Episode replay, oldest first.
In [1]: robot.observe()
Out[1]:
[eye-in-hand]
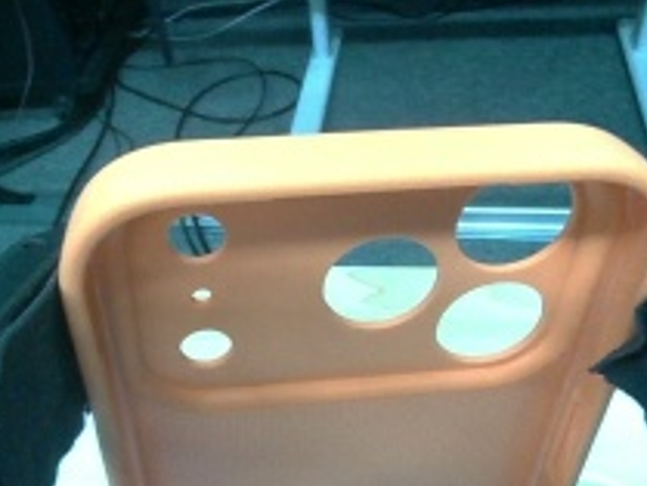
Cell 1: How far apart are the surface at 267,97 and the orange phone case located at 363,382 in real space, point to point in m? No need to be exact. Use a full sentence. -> The actual distance between the surface at 267,97 and the orange phone case located at 363,382 is close to 1.58m.
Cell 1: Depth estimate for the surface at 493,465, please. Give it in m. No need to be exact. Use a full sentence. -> Along the camera's viewing axis, the surface at 493,465 is 0.11m out.
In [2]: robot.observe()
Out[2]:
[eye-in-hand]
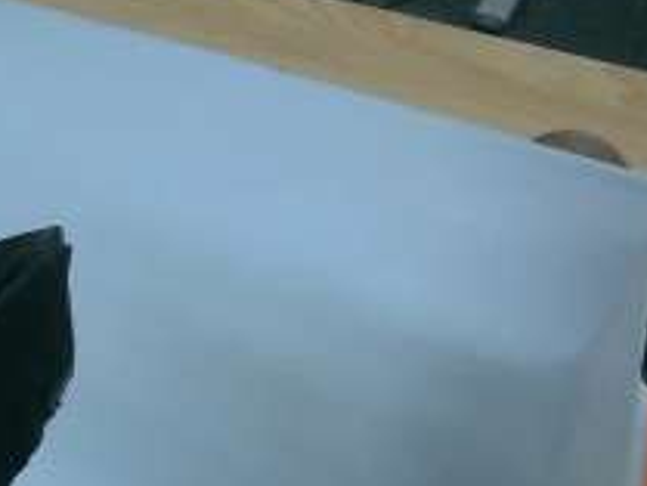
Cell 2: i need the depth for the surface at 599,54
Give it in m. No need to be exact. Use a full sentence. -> The surface at 599,54 appears at a camera distance of 1.31m.
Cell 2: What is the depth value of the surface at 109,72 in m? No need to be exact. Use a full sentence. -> The depth of the surface at 109,72 is 0.34m.
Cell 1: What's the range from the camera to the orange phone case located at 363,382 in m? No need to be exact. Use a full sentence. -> The z-distance from the camera to the orange phone case located at 363,382 is 0.10m.
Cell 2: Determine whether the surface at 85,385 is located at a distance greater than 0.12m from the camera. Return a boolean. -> true
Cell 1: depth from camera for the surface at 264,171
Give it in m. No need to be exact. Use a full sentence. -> Along the camera's viewing axis, the surface at 264,171 is 0.07m out.
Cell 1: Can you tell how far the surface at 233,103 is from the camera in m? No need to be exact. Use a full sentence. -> The camera sees the surface at 233,103 at a depth of 1.62m.
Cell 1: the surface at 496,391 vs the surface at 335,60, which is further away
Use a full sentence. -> Of the surface at 496,391 and the surface at 335,60, the one with the larger depth is the surface at 335,60.
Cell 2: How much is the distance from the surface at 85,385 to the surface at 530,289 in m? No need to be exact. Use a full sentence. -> The actual distance between the surface at 85,385 and the surface at 530,289 is close to 0.17m.
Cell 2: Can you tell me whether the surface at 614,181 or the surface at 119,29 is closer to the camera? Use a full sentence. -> The surface at 614,181 and the surface at 119,29 differ in depth, and the closer of them is the surface at 614,181.
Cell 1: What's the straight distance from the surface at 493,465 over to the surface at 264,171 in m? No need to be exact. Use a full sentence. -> The 3D distance between the surface at 493,465 and the surface at 264,171 comes to 0.07m.
